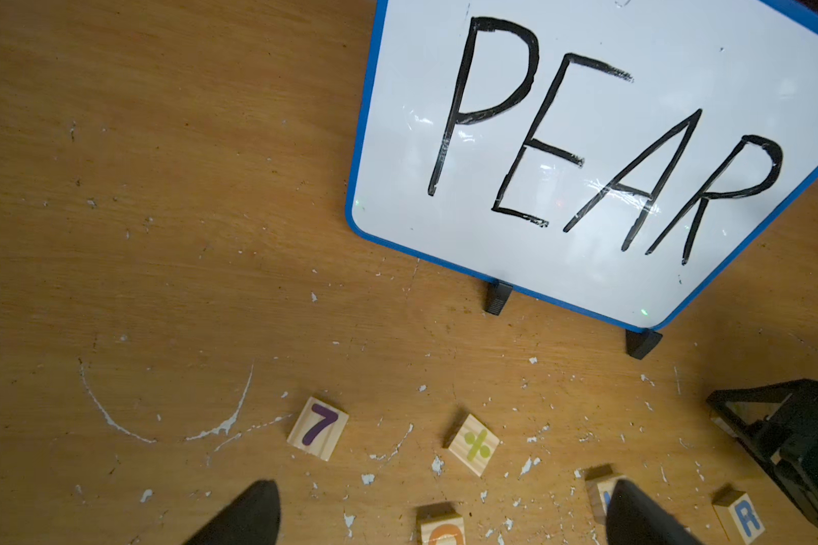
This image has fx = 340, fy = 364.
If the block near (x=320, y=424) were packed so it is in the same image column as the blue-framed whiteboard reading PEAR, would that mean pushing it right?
Yes.
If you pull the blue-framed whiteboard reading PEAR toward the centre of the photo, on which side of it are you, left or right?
Left.
